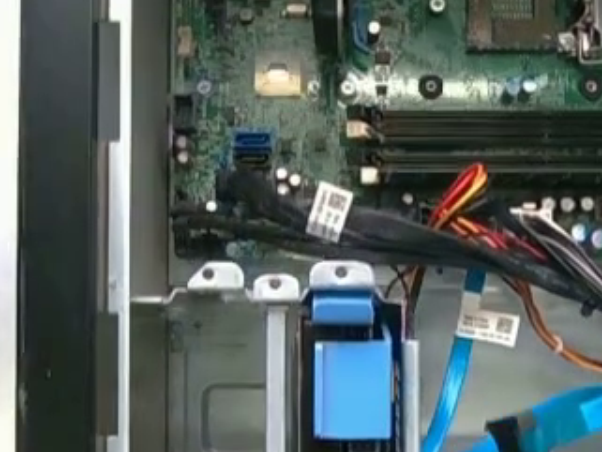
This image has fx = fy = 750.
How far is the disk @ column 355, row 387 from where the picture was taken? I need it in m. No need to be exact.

around 0.20 m

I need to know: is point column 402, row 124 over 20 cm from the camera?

yes

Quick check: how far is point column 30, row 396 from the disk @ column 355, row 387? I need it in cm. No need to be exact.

around 8 cm

